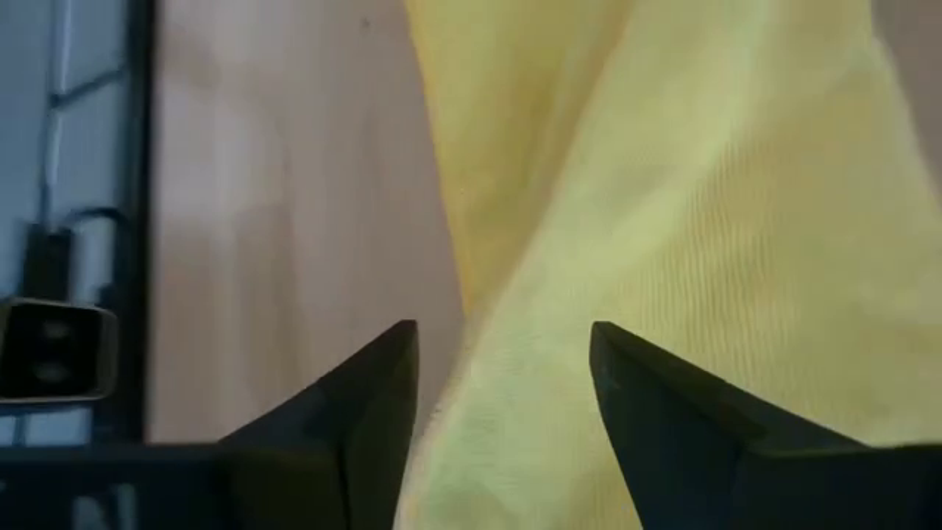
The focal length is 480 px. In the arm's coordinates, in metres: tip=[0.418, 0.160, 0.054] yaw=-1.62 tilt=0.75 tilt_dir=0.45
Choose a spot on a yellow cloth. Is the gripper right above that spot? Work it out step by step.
Yellow cloth: pixel (688, 190)
Spot straight below the gripper: (568, 364)
Error right in the image ≈ 0.042 m
Error up in the image ≈ 0.055 m
Image right, in the arm's axes = (cos(yaw), sin(yaw)) = (cos(-1.62), sin(-1.62)) = (-0.049, -0.999)
Image up, in the arm's axes = (-sin(yaw), cos(yaw)) = (0.999, -0.049)
Move = error right × image right + error up × image up = 0.042 × (-0.049, -0.999) + 0.055 × (0.999, -0.049) = (0.053, -0.045) m
Target = tip + move = (0.418, 0.160) + (0.053, -0.045) = (0.471, 0.115) m
Distance to move = √(0.053² + (-0.045)²) = 0.070 m
Lined up (within 0.02 m)? 0.070 ≥ 0.02, so no
